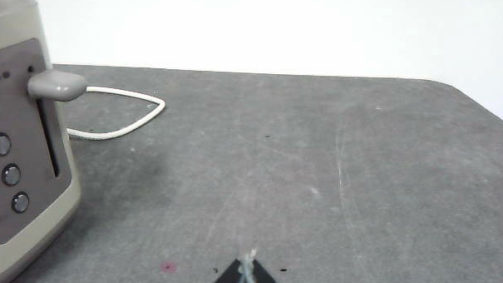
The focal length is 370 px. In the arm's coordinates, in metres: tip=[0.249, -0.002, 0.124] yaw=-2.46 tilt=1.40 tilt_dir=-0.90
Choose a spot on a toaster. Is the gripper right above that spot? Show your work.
Toaster: pixel (30, 188)
Where the gripper would land: below the picture
Error right in the picture ≈ -0.144 m
Error up in the picture ≈ 0.114 m
Picture right, in the arm's axes = (cos(yaw), sin(yaw)) = (cos(-2.46), sin(-2.46)) = (-0.777, -0.630)
Picture up, in the arm's axes = (-sin(yaw), cos(yaw)) = (0.630, -0.777)
Move = error right × picture right + error up × picture up = -0.144 × (-0.777, -0.630) + 0.114 × (0.630, -0.777) = (0.184, 0.002) m
Target = tip + move = (0.249, -0.002) + (0.184, 0.002) = (0.433, 0.000) m
Length of the move = √(0.184² + 0.002²) = 0.184 m
Lined up (within 0.02 m)? 0.184 ≥ 0.02, so no
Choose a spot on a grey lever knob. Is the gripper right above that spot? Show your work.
Grey lever knob: pixel (50, 84)
Where the gripper would land: below the picture
Error right in the picture ≈ -0.125 m
Error up in the picture ≈ 0.131 m
Picture right, in the arm's axes = (cos(yaw), sin(yaw)) = (cos(-2.46), sin(-2.46)) = (-0.777, -0.630)
Picture up, in the arm's axes = (-sin(yaw), cos(yaw)) = (0.630, -0.777)
Move = error right × picture right + error up × picture up = -0.125 × (-0.777, -0.630) + 0.131 × (0.630, -0.777) = (0.180, -0.023) m
Target = tip + move = (0.249, -0.002) + (0.180, -0.023) = (0.429, -0.025) m
Length of the move = √(0.180² + (-0.023)²) = 0.181 m
Lined up (within 0.02 m)? 0.181 ≥ 0.02, so no
